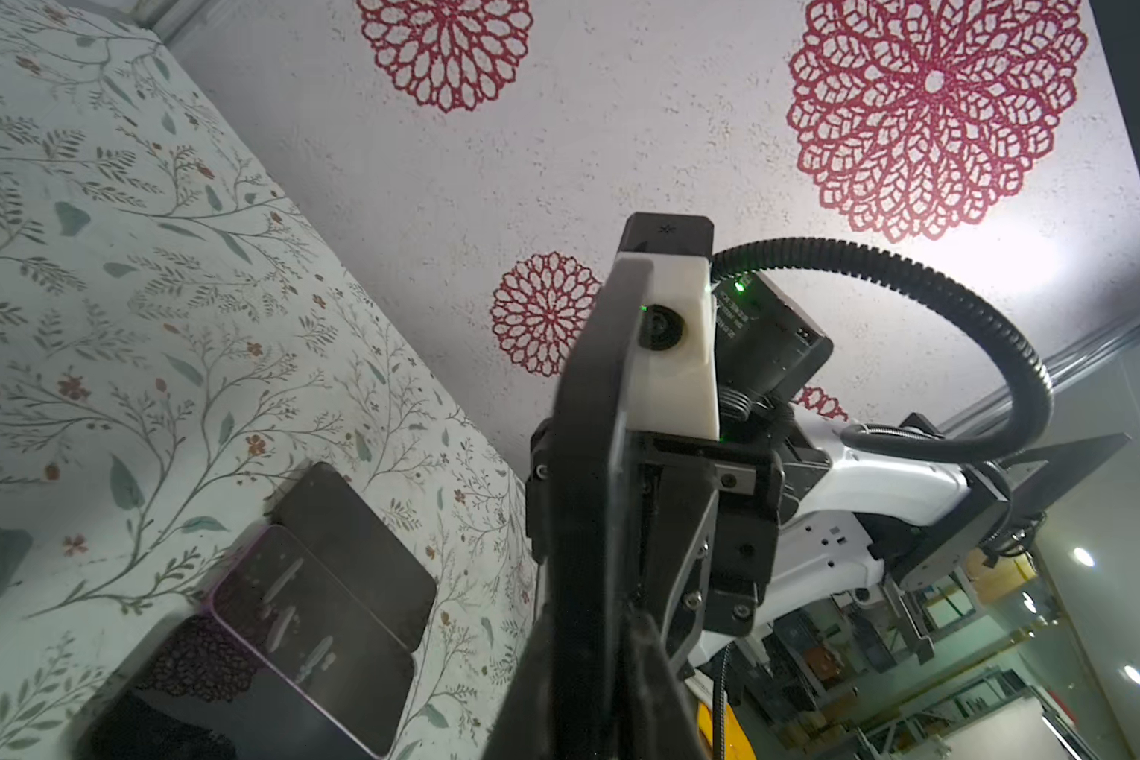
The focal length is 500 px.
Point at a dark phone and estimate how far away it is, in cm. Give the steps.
Location: (320, 511)
Opposite edges: (295, 487), (429, 614)
Size in the image = √((429 - 295)² + (614 - 487)²) = 185 px
Physical size ≈ 14.3 cm
Depth = focal length × physical size / size in the image = 500 × 14.3 / 185 = 38.6 cm
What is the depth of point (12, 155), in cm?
32.5
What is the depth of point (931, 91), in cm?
64.5
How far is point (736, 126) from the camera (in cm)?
64.9
